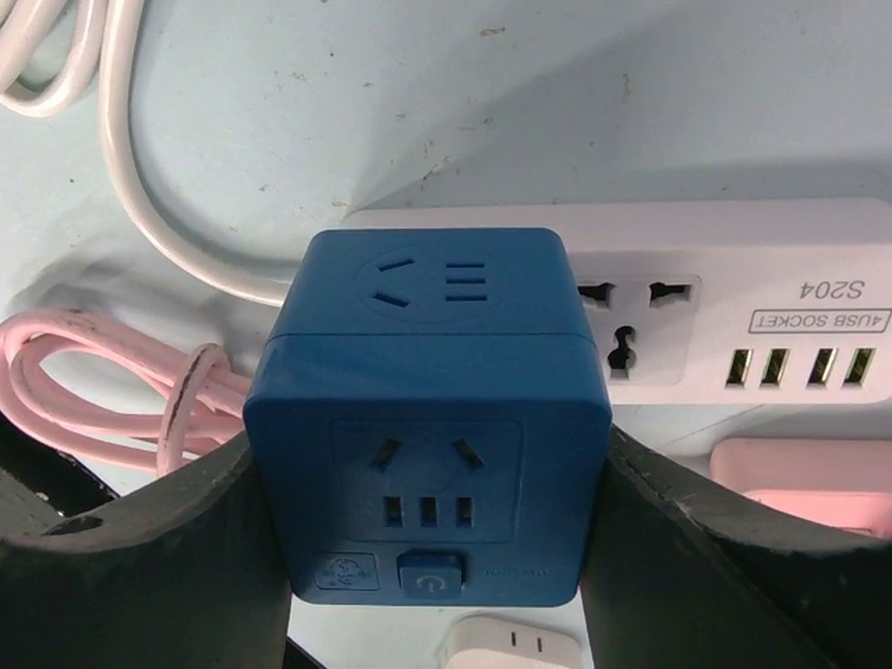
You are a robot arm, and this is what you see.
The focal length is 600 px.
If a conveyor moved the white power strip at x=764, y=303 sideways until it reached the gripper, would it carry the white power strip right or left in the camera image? left
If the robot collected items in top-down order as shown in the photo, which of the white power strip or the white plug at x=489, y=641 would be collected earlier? the white power strip
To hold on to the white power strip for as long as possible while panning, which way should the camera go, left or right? right
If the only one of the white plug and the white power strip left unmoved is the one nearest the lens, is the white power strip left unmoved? yes
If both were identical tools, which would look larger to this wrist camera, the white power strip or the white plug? the white power strip
